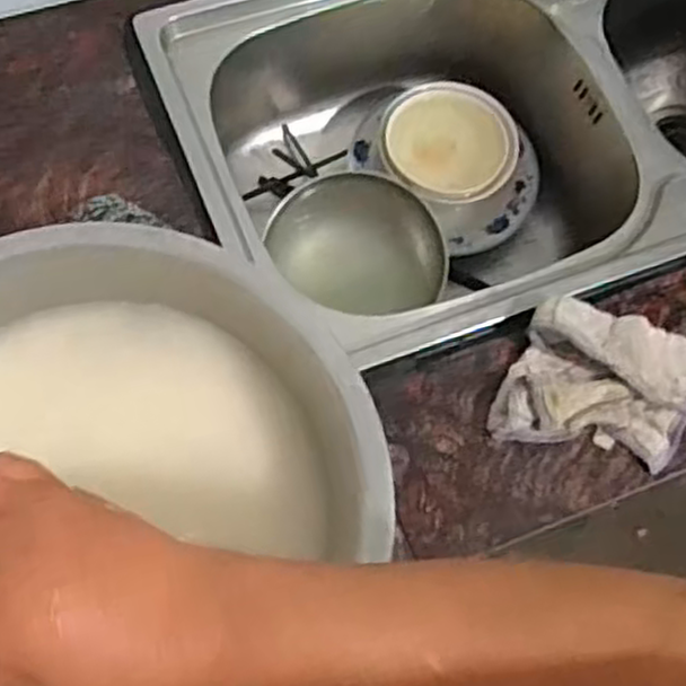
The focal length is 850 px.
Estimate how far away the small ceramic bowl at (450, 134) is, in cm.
89.9
